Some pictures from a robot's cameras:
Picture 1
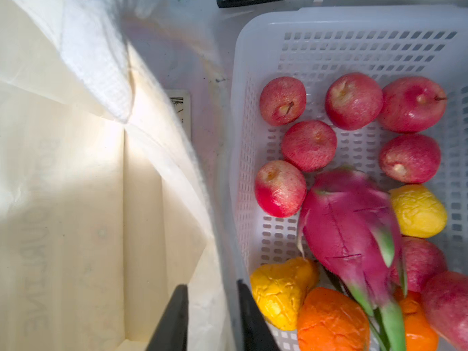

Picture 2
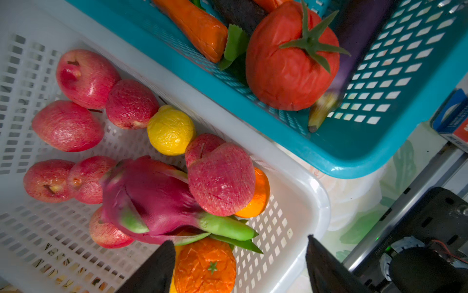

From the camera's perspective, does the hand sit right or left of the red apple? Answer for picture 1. Left.
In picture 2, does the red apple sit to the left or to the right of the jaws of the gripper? Left.
